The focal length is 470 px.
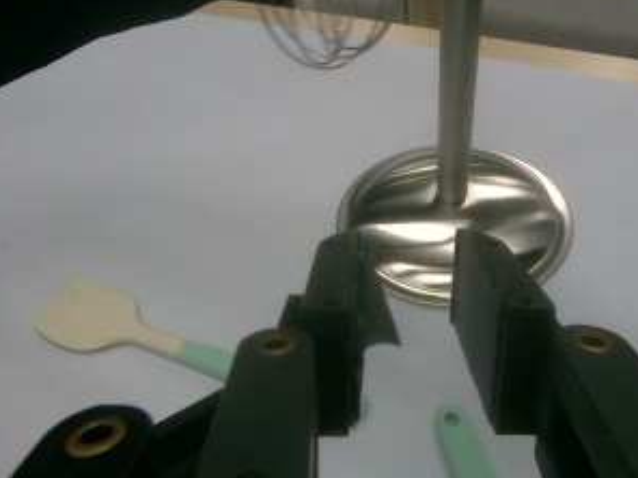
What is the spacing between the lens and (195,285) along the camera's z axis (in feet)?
0.978

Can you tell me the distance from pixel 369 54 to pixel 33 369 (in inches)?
15.38

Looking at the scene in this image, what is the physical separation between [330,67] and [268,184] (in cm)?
18.1

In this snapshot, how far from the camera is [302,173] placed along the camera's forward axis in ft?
1.176

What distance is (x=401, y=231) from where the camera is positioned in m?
0.292

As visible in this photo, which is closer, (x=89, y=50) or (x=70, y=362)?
(x=70, y=362)

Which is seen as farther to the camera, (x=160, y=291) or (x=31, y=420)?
(x=160, y=291)

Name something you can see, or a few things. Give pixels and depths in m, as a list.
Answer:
- mint handle (464, 442): 0.198 m

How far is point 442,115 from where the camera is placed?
24.2cm

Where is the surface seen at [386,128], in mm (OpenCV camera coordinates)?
(57, -92, 384)

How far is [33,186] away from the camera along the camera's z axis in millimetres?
398

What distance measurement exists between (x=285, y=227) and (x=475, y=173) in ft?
0.442

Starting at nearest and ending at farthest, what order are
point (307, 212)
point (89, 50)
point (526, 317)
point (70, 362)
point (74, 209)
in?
point (526, 317) < point (70, 362) < point (307, 212) < point (74, 209) < point (89, 50)

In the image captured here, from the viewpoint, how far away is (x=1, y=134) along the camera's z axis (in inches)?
18.31

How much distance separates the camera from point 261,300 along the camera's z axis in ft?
0.922

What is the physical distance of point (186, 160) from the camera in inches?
15.47

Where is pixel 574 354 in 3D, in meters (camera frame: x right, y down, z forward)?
(0.037, 0.017, 0.064)
